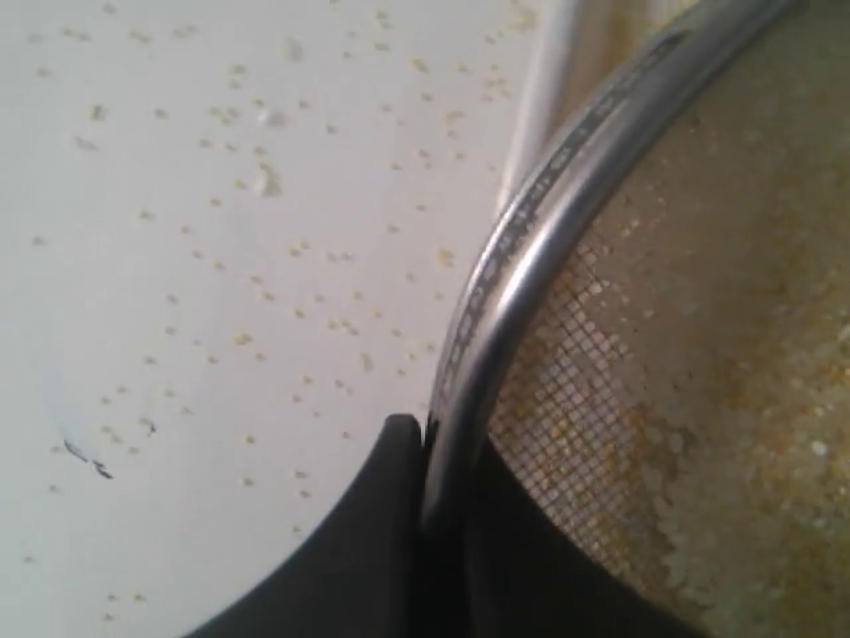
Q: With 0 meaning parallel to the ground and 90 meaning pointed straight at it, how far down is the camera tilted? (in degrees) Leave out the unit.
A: 74
